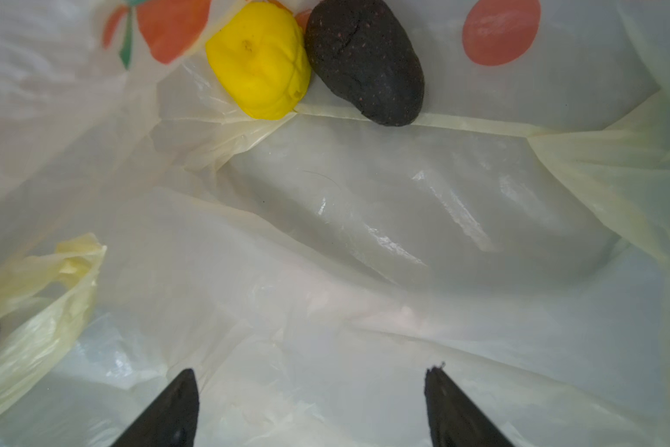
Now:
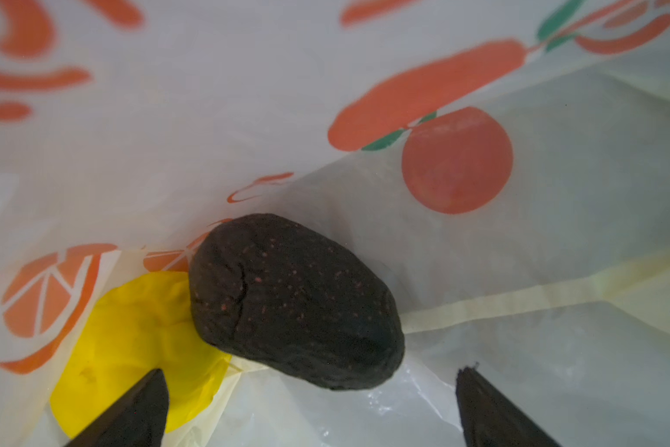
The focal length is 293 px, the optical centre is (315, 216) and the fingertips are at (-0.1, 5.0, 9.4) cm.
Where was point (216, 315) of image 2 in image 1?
[332, 39]
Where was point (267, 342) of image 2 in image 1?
[357, 64]
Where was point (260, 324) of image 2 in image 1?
[357, 52]
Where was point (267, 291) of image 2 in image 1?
[370, 35]
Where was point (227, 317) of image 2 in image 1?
[339, 42]
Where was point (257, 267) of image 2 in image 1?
[369, 19]
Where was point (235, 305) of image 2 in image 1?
[347, 36]
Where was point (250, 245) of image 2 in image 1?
[369, 4]
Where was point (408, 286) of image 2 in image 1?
[429, 95]
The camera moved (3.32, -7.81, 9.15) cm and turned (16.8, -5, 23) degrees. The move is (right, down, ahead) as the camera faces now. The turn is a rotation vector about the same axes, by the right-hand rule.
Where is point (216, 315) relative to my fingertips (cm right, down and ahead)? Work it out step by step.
Same point in image 1: (332, 39)
Lens distortion: small, but non-square pixels can throw off triangulation
Depth by eye ≈ 10.8 cm
Right of the camera ≈ -3.6 cm
Down from the camera ≈ 3.4 cm
Offset = (right, down, depth) - fingertips = (-3.6, 3.4, 10.8) - (-0.1, 5.0, 9.4) = (-3.5, -1.6, 1.4) cm
Between the fingers? no
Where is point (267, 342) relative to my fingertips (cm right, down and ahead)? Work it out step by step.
Same point in image 1: (357, 64)
Lens distortion: small, but non-square pixels can throw off triangulation
Depth by eye ≈ 10.5 cm
Right of the camera ≈ -1.7 cm
Down from the camera ≈ 4.2 cm
Offset = (right, down, depth) - fingertips = (-1.7, 4.2, 10.5) - (-0.1, 5.0, 9.4) = (-1.6, -0.8, 1.1) cm
Between the fingers? maybe
